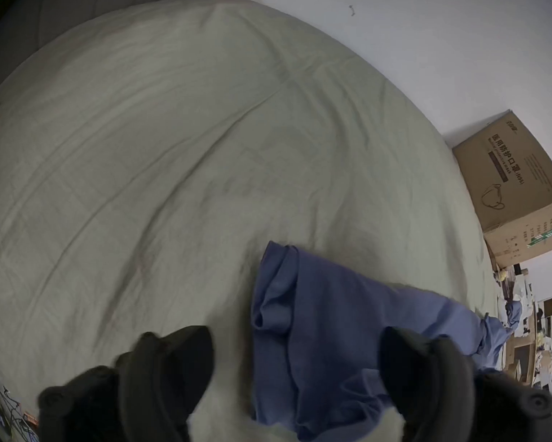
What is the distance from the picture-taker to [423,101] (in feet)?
2.44

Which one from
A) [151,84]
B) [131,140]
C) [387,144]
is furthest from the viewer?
[387,144]

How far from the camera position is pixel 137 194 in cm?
12.1

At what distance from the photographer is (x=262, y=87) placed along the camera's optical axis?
0.739ft

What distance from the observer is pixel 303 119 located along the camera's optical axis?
0.23 m

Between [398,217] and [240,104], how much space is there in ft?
0.77

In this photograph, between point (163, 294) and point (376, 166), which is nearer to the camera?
point (163, 294)

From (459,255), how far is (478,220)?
1.833 feet

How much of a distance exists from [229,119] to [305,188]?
99mm

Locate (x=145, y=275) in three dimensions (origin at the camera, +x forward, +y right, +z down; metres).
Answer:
(0.104, -0.079, 0.031)

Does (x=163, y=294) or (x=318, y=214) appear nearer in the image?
(x=163, y=294)

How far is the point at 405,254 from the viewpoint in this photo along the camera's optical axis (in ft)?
0.71

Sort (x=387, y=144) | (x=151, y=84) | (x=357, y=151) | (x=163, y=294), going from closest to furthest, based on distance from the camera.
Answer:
(x=163, y=294) < (x=151, y=84) < (x=357, y=151) < (x=387, y=144)

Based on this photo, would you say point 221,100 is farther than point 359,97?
No

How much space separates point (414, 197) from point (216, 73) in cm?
34.1

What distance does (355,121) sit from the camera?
292 mm

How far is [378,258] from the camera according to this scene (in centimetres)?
19.2

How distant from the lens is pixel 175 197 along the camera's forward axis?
0.432ft

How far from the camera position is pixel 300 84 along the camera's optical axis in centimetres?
26.8

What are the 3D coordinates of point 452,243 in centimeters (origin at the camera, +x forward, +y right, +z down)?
(31.2, 35.7, 3.9)

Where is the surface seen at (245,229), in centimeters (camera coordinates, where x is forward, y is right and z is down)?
(14.4, -2.1, 0.6)

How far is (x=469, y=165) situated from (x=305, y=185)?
1.15m

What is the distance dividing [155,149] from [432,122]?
1.24 m
